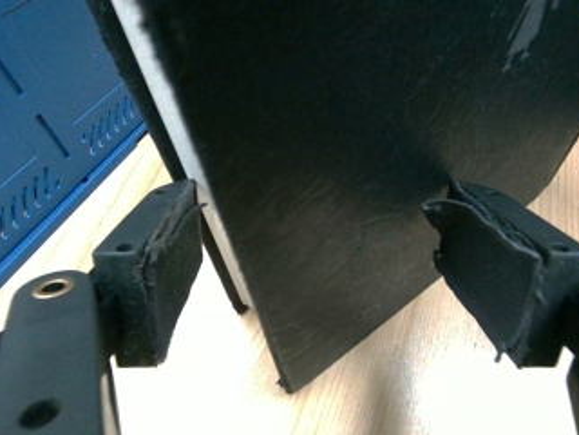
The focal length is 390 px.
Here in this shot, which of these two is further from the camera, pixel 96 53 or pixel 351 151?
pixel 96 53

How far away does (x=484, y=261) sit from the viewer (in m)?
0.082

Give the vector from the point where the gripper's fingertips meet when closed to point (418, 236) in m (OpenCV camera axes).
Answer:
(0.026, 0.003, 0.002)

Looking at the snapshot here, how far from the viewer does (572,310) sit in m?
0.065

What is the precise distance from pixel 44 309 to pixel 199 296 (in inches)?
3.89

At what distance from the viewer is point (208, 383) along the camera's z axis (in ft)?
0.453

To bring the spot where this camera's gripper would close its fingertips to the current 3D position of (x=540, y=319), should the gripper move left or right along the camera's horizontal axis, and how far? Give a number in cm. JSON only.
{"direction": "right", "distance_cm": 3.3}

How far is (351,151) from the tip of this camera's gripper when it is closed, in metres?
0.036

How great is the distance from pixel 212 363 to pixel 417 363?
0.072 metres

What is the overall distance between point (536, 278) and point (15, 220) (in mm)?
199

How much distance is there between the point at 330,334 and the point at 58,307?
0.082 metres

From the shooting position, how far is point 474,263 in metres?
0.085

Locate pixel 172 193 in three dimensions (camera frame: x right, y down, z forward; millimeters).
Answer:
(-27, -6, 90)

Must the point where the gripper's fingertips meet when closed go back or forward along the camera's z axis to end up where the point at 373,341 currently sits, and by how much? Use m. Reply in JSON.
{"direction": "forward", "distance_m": 0.030}

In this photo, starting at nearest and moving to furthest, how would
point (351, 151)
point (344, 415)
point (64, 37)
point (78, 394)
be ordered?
1. point (78, 394)
2. point (351, 151)
3. point (344, 415)
4. point (64, 37)

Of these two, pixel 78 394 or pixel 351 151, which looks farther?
pixel 351 151

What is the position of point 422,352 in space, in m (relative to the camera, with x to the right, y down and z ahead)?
(0.047, 0.047, 0.137)

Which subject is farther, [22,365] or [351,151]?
[351,151]

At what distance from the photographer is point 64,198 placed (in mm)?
197

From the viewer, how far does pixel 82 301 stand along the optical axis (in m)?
0.064

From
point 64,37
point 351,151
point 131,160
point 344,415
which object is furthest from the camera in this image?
point 131,160

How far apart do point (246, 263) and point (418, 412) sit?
0.276 ft

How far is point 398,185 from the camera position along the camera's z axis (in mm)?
89

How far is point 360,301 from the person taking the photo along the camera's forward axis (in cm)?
12.3

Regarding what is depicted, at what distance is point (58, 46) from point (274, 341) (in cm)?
15.8

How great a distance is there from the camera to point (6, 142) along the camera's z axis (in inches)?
6.43

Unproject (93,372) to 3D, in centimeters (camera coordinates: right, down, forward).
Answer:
(-2.6, 2.0, 5.2)
